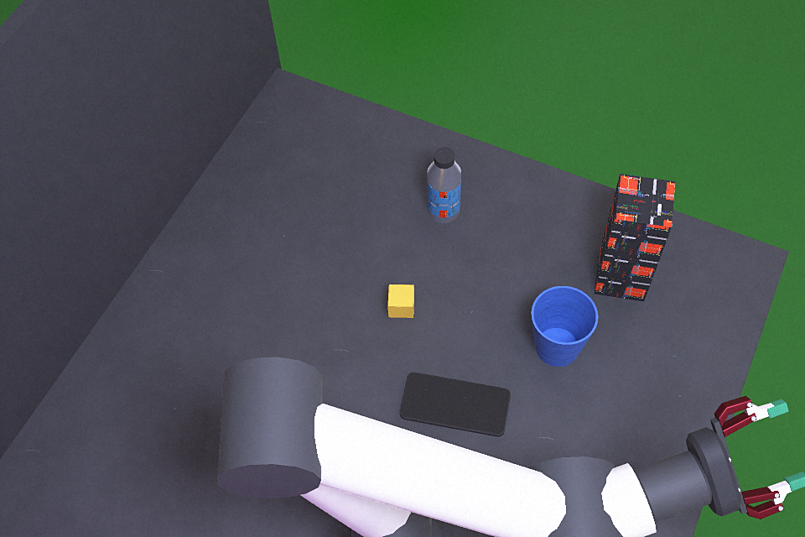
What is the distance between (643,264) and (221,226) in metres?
0.643

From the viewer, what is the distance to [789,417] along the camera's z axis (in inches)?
90.66

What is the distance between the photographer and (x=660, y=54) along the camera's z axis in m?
2.872

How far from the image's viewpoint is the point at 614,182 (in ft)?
8.693

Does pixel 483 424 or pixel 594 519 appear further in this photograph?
pixel 483 424

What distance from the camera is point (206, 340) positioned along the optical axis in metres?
1.465

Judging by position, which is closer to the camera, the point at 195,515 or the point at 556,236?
the point at 195,515

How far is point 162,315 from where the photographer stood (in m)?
1.489

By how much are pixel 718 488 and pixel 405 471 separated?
30.9 centimetres

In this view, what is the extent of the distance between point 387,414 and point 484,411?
134 millimetres

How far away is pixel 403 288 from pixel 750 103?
5.567 feet

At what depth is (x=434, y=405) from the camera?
139.4 cm

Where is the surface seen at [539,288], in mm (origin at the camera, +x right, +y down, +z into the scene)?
(204, 29, 1493)

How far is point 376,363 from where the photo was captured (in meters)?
1.438

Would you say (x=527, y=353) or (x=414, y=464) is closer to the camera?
(x=414, y=464)

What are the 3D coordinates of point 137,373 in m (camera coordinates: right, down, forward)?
(-0.381, 0.151, 1.441)

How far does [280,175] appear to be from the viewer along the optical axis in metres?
1.612
